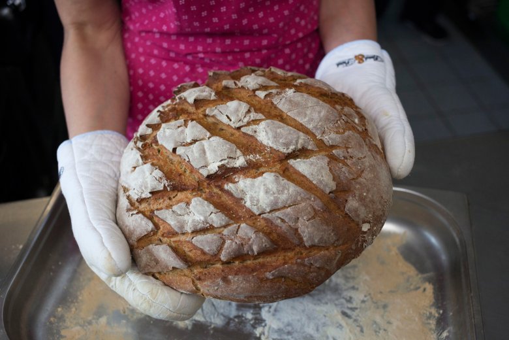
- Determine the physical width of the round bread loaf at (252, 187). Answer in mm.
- 300 mm.
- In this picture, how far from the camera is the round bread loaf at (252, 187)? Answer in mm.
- 759 mm.
